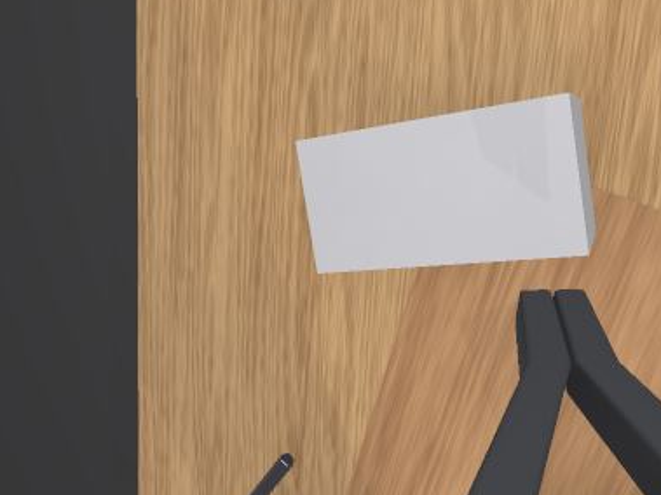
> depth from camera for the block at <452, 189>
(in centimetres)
15 cm
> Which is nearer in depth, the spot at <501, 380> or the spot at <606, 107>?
the spot at <606, 107>
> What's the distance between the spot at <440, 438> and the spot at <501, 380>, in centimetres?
4 cm
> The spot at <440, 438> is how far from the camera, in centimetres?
22 cm
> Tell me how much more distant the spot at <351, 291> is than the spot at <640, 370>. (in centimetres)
5 cm
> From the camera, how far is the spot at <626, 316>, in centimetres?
17 cm
